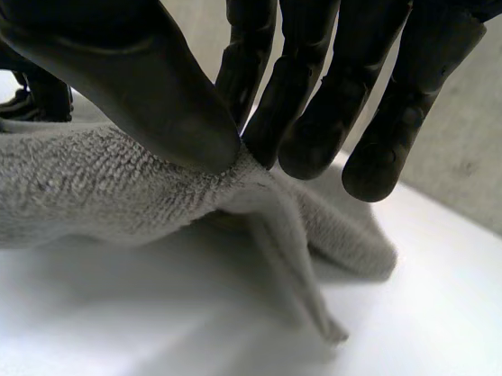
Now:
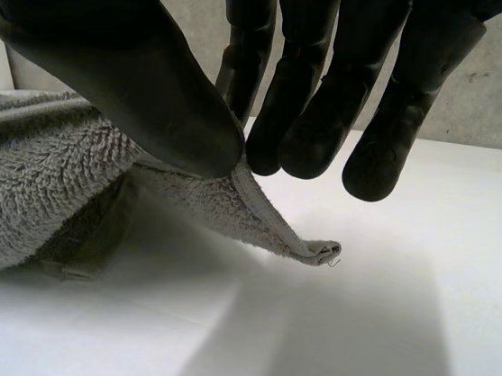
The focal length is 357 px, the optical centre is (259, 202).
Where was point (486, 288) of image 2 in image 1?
out of view
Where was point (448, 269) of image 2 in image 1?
out of view
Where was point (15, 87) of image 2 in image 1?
hidden
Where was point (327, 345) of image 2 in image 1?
out of view
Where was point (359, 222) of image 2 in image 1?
out of view
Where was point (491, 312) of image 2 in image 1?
out of view
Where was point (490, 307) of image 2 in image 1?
out of view
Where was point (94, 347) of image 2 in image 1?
out of view
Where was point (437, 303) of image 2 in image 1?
out of view
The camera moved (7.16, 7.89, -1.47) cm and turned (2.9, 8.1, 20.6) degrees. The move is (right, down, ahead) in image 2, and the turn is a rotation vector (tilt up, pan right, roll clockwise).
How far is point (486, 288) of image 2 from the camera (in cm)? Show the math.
Same point in image 1: out of view, so can't triangulate
Estimated depth ≈ 20.4 cm
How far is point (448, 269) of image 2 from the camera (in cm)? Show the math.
Same point in image 1: out of view, so can't triangulate
Estimated depth ≈ 22.0 cm
